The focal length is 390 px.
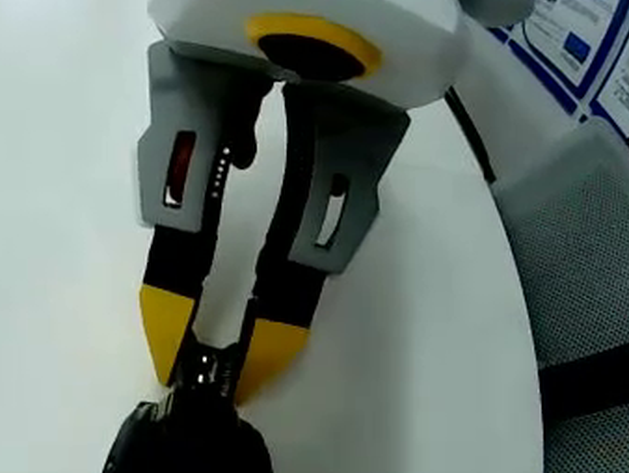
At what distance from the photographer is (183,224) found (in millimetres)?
132

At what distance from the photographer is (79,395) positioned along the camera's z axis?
13.6 centimetres

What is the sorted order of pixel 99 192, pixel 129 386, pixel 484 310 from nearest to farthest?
pixel 129 386, pixel 99 192, pixel 484 310

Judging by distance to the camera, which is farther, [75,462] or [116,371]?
[116,371]

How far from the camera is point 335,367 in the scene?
0.625ft

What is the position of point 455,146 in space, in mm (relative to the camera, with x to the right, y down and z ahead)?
(153, -98, 394)

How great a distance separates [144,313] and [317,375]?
0.09 metres

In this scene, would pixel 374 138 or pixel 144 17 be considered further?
pixel 144 17

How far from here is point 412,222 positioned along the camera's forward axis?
0.28 metres

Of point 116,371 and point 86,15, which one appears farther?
point 86,15

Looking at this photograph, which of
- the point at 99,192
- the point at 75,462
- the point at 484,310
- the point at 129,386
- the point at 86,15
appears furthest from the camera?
the point at 86,15

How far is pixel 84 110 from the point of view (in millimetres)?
249

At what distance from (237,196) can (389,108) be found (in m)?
0.13

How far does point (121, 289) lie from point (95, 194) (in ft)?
0.22

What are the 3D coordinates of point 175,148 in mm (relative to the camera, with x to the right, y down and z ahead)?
(-46, -32, 128)

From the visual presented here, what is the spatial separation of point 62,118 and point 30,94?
0.06 meters

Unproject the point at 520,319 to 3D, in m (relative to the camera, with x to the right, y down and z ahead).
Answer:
(0.164, 0.051, 0.273)

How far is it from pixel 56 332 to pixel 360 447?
156 millimetres

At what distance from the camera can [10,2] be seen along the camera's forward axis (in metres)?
0.38

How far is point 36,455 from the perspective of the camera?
0.11m

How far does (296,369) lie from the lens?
0.597 ft

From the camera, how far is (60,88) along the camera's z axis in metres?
0.26

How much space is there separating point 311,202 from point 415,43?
7.6 cm
